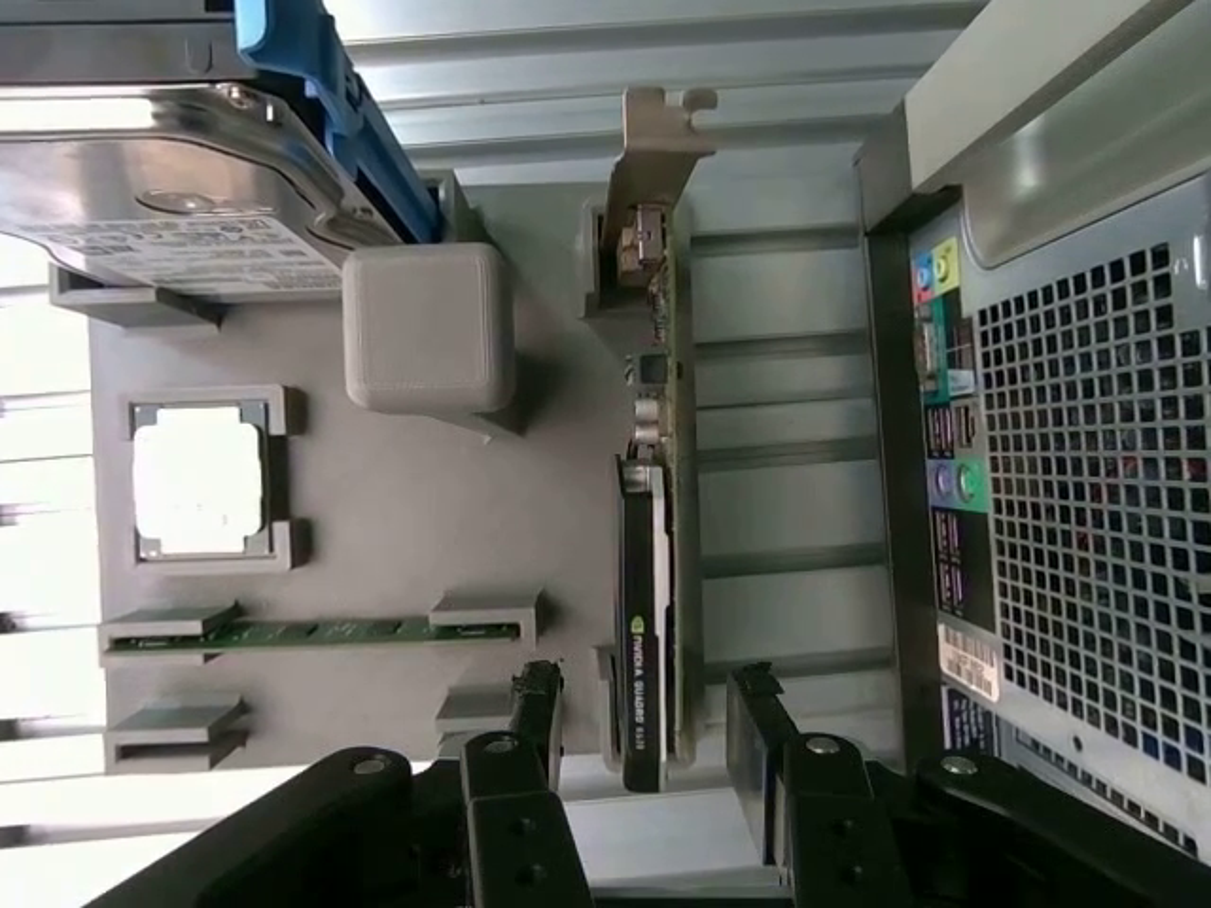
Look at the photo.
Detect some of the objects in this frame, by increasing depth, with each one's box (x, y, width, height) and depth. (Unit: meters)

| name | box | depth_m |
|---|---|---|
| blue plastic bracket | [235, 0, 206, 244] | 0.118 |
| gray plastic block | [342, 244, 173, 174] | 0.130 |
| silver hard drive | [0, 83, 401, 220] | 0.154 |
| gray plastic block | [594, 643, 29, 129] | 0.239 |
| gray plastic block | [49, 265, 174, 74] | 0.241 |
| gray plastic block | [420, 170, 68, 74] | 0.241 |
| gray plastic block | [98, 641, 120, 29] | 0.241 |
| gray plastic block | [104, 694, 144, 78] | 0.245 |
| gray plastic block | [102, 603, 138, 36] | 0.247 |
| gray plastic block | [430, 594, 107, 53] | 0.248 |
| silver CPU processor | [127, 386, 180, 189] | 0.253 |
| green RAM stick | [108, 617, 412, 38] | 0.254 |
| gray plastic block | [138, 520, 169, 57] | 0.258 |
| gray plastic block | [435, 685, 78, 51] | 0.259 |
| gray plastic block | [123, 386, 182, 55] | 0.260 |

